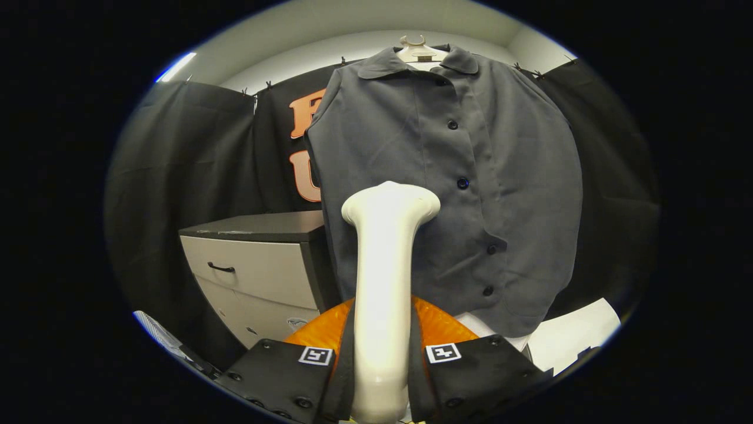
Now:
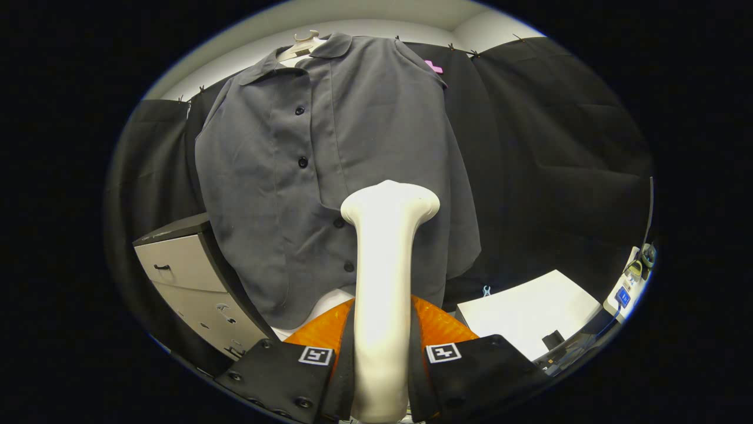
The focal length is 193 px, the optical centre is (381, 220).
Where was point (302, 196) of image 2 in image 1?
[460, 220]
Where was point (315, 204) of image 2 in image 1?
[477, 230]
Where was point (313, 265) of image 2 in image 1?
[450, 290]
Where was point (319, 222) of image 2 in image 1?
[476, 248]
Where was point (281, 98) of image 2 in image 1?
[424, 104]
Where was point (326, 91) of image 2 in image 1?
[476, 110]
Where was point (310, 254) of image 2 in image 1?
[452, 279]
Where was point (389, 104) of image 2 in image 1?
[533, 137]
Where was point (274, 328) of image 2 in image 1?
hidden
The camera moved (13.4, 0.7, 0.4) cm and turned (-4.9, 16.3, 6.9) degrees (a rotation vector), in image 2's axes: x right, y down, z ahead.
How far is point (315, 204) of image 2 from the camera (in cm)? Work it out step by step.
Same point in image 1: (477, 230)
Lens distortion: too large to triangulate
Depth: about 23.5 cm
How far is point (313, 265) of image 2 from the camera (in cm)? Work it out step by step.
Same point in image 1: (450, 290)
Lens distortion: too large to triangulate
Depth: about 26.1 cm
